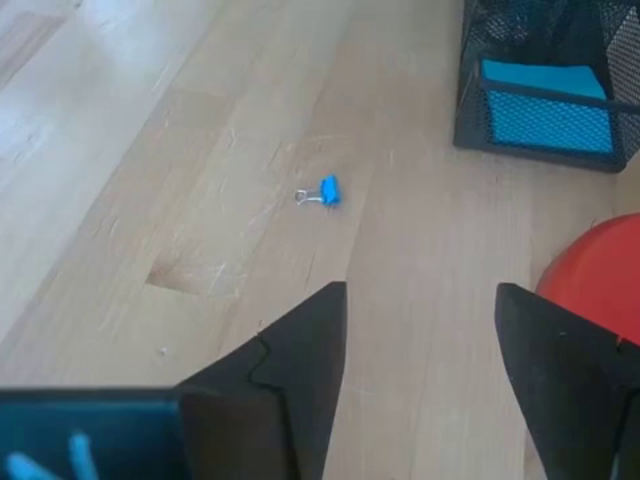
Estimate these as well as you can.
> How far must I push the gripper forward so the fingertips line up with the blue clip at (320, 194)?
About 14.3 centimetres
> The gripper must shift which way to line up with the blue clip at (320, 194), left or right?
Left
